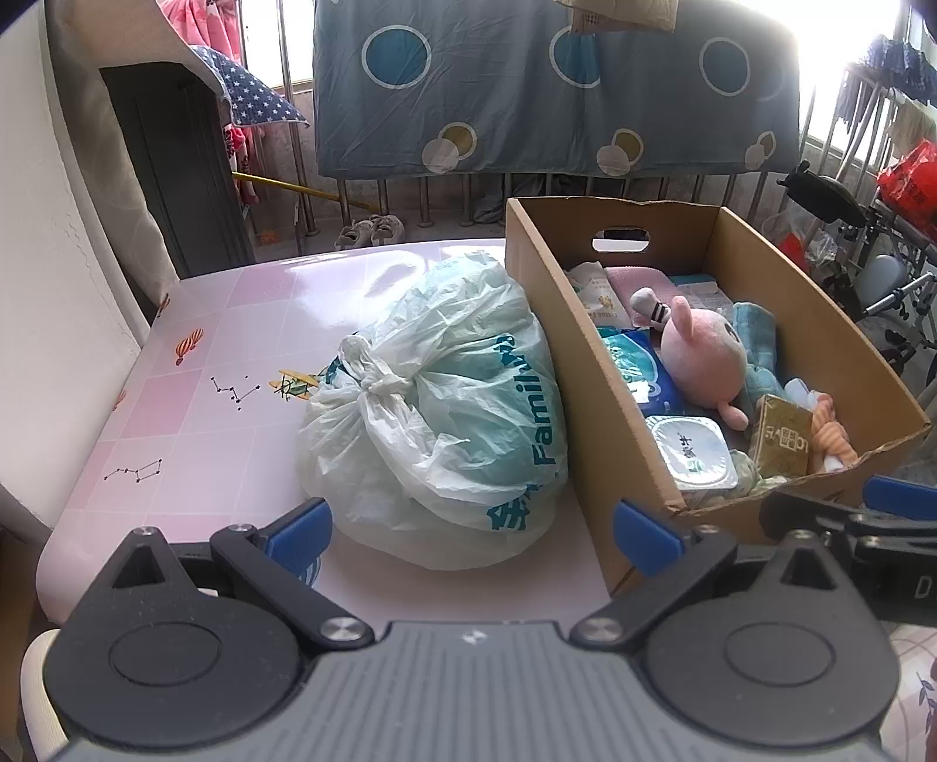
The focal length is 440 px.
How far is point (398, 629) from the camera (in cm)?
6.0
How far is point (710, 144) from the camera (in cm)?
124.7
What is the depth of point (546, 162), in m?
1.351
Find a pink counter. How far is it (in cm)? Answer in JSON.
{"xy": [193, 376], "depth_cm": 42.4}
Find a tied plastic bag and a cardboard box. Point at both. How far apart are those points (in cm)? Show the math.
Tied plastic bag: pixel (445, 405), depth ≈ 28.0 cm
Cardboard box: pixel (585, 381), depth ≈ 26.4 cm
Offset in the image plane ≈ 8.8 cm
Depth offset = 28.0 - 26.4 = 1.6 cm
Total distance = √(offset in the image plane² + depth offset²) = √(8.8² + 1.6²) = 8.9 cm
